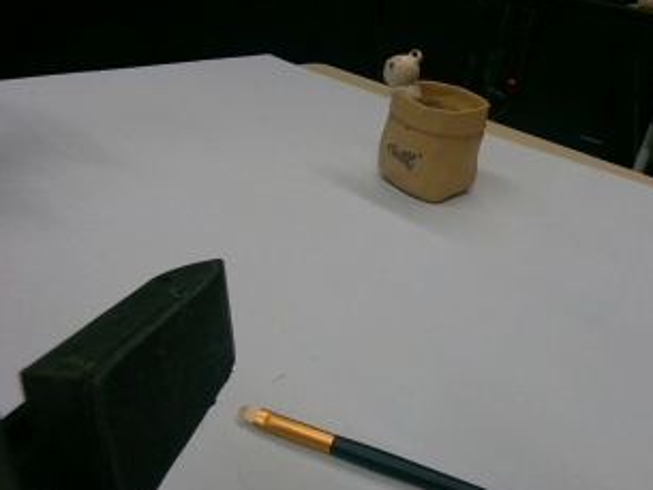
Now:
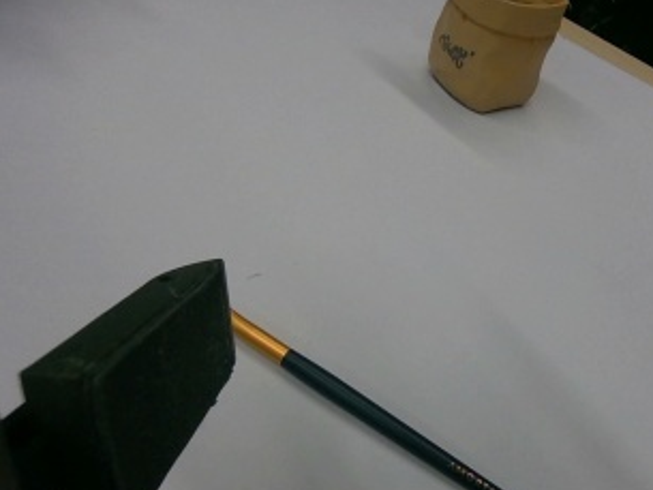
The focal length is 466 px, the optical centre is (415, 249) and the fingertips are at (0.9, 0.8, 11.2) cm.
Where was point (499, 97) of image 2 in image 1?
[448, 187]
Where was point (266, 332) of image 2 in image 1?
[309, 425]
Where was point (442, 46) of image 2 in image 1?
[391, 152]
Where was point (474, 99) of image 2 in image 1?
[427, 192]
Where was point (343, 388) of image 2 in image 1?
[395, 459]
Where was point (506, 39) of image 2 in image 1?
[446, 140]
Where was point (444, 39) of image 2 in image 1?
[392, 147]
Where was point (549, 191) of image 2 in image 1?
[511, 256]
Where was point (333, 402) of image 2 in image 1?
[389, 477]
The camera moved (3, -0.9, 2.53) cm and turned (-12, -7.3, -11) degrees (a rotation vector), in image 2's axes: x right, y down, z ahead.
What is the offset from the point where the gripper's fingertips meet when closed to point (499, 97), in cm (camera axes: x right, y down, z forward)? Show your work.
Match in image 1: (448, 187)
Lens distortion: small
Without the rotation = (448, 187) rotated by (12, 7.3, 11) degrees = (534, 96)
Parallax in x = 534 − 499 = 35 px
Pixels from centre = 534 − 415 = 119 px
Depth = (focal length × move right − pixels from centre × move ahead) / parallax = (466 × 3 − 119 × 2.53) / 35 = (1398 − 301.07) / 35 = 1096.93 / 35 = 31.3 cm
Right of the camera = (x − centre x) × depth / focal length = (499 − 415) × 31.3 / 466 = 5.6 cm
Down from the camera = (y − centre y) × depth / focal length = (97 − 249) × 31.3 / 466 = -10.2 cm
Offset = (right, down, depth) − fingertips = (5.6, -10.2, 31.3) − (0.9, 0.8, 11.2) = (4.7, -11.0, 20.1) cm
Would the fingertips close on that exact spot? no
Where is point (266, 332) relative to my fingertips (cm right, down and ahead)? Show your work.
Match in image 1: (309, 425)
Lens distortion: small
Without the rotation = (309, 425) rotated by (12, 7.3, 11) degrees = (353, 302)
Parallax in x = 353 − 266 = 87 px
Pixels from centre = 353 − 415 = -62 px
Depth = (focal length × move right − pixels from centre × move ahead) / parallax = (466 × 3 − (-62) × 2.53) / 87 = (1398 − (-156.86)) / 87 = 1554.86 / 87 = 17.9 cm
Right of the camera = (x − centre x) × depth / focal length = (266 − 415) × 17.9 / 466 = -5.7 cm
Down from the camera = (y − centre y) × depth / focal length = (332 − 249) × 17.9 / 466 = 3.2 cm
Offset = (right, down, depth) − fingertips = (-5.7, 3.2, 17.9) − (0.9, 0.8, 11.2) = (-6.6, 2.4, 6.7) cm
Would the fingertips close on that exact spot? no
